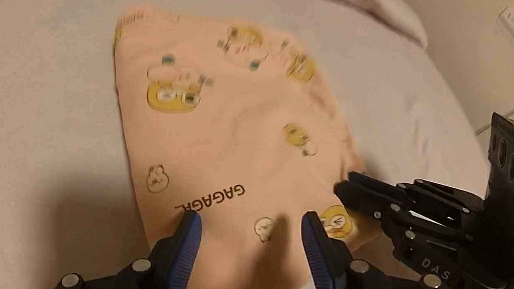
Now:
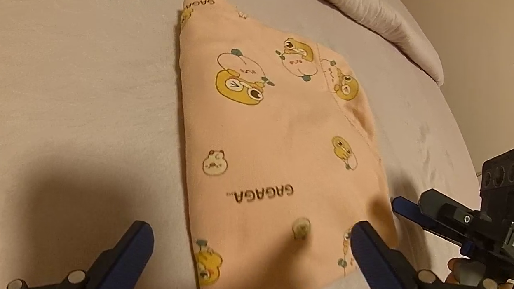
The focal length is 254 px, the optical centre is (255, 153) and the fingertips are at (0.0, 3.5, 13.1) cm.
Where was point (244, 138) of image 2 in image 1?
[180, 148]
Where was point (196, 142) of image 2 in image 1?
[136, 162]
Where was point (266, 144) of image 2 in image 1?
[204, 150]
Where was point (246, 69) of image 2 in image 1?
[179, 75]
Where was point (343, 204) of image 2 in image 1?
[305, 195]
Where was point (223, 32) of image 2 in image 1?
[154, 42]
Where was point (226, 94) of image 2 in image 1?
[159, 107]
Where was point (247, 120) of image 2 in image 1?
[183, 128]
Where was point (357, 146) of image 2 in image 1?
[317, 129]
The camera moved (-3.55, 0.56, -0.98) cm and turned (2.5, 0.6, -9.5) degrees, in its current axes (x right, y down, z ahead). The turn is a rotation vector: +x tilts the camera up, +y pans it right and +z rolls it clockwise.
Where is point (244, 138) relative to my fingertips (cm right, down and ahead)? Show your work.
In image 1: (180, 148)
Lens distortion: small
Without the rotation = (180, 148) rotated by (-2.5, -0.6, 9.5) degrees = (178, 146)
Parallax in x = 178 − 244 = -66 px
Pixels from centre = 178 − 255 = -77 px
Depth = (focal length × move right − pixels from centre × move ahead) ÷ parallax = (254 × (-3.55) − (-77) × (-0.98)) ÷ (-66) = (-901.7 − 75.46) ÷ (-66) = -977.16 ÷ (-66) = 14.8 cm
Right of the camera = (x − centre x) × depth ÷ focal length = (244 − 255) × 14.8 ÷ 254 = -0.6 cm
Down from the camera = (y − centre y) × depth ÷ focal length = (138 − 153) × 14.8 ÷ 254 = -0.9 cm
From the fingertips = (right, down, depth) − fingertips = (-0.6, -0.9, 14.8) − (0.0, 3.5, 13.1) = (-0.6, -4.4, 1.7) cm
Is that point where the fingertips would close? no
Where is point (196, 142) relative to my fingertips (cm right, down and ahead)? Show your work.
In image 1: (136, 162)
Lens distortion: too large to triangulate
Estimated depth ≈ 13.9 cm
Right of the camera = (x − centre x) × depth ÷ focal length = (196 − 255) × 13.9 ÷ 254 = -3.2 cm
Down from the camera = (y − centre y) × depth ÷ focal length = (142 − 153) × 13.9 ÷ 254 = -0.6 cm
From the fingertips = (right, down, depth) − fingertips = (-3.2, -0.6, 13.9) − (0.0, 3.5, 13.1) = (-3.2, -4.1, 0.8) cm
Is that point where the fingertips would close? no
